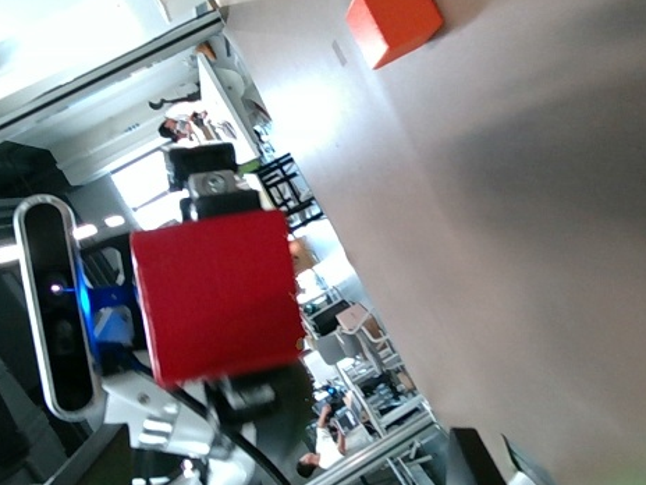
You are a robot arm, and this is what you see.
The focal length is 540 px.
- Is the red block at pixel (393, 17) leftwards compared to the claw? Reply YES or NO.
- NO
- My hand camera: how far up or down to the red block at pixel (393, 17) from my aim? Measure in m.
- Up: 0.194 meters
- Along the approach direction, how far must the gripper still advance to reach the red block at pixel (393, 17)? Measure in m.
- 0.242 meters
